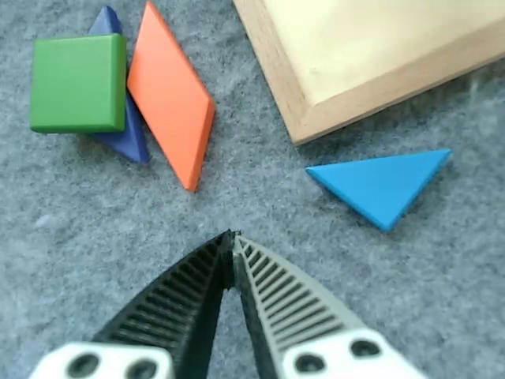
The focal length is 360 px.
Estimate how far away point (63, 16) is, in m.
0.15
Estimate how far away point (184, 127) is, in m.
0.13
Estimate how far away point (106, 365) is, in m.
0.07
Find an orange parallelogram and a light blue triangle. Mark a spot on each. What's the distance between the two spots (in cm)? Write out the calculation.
Orange parallelogram: at (170, 95), depth ≈ 12.9 cm
Light blue triangle: at (383, 185), depth ≈ 11.2 cm
Difference across the image ≈ 7.8 cm
Depth difference = 12.9 − 11.2 = 1.7 cm
Straight-line distance = √(difference across the image² + depth difference²) = √(7.8² + 1.7²) = 8.0 cm
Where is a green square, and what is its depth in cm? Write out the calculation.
Pixel: (78, 83)
Opposite edges: (77, 37), (77, 133)
Size in pixels = 133 − 37 = 96 px
Actual size ≈ 3.4 cm
Distance = focal length × actual size ÷ size in pixels = 360 × 3.4 ÷ 96 = 12.8 cm
